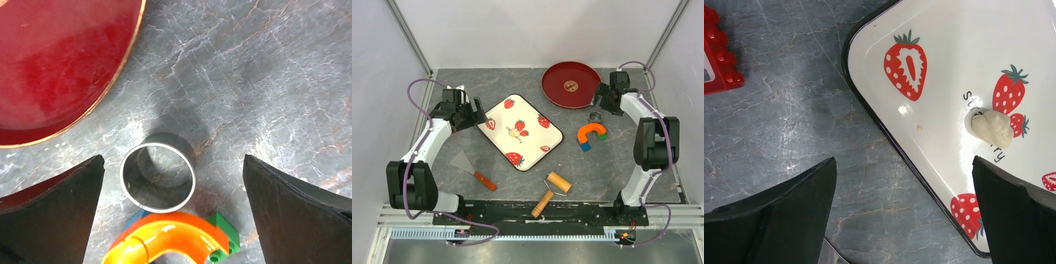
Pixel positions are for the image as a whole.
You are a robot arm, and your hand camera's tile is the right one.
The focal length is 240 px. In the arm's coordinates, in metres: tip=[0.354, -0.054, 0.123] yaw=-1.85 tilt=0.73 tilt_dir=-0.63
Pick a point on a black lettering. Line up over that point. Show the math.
Black lettering: at (971, 99)
Where the gripper would land: (874, 129)
Offset right in the image ≈ 0.114 m
Offset up in the image ≈ 0.030 m
Image right, in the arm's axes = (cos(yaw), sin(yaw)) = (cos(-1.85), sin(-1.85)) = (-0.276, -0.961)
Image up, in the arm's axes = (-sin(yaw), cos(yaw)) = (0.961, -0.276)
Move = offset right × image right + offset up × image up = 0.114 × (-0.276, -0.961) + 0.030 × (0.961, -0.276) = (-0.003, -0.118) m
Goal = tip + move = (0.354, -0.054) + (-0.003, -0.118) = (0.351, -0.172) m
Length of the move = √((-0.003)² + (-0.118)²) = 0.118 m
Already lined up (within 0.02 m)? 0.118 ≥ 0.02, so no
